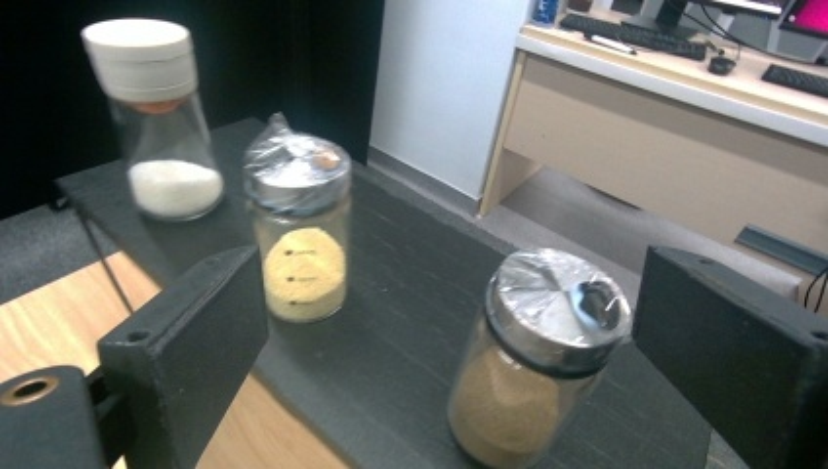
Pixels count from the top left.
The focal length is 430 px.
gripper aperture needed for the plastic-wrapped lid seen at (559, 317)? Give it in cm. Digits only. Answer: 5.5
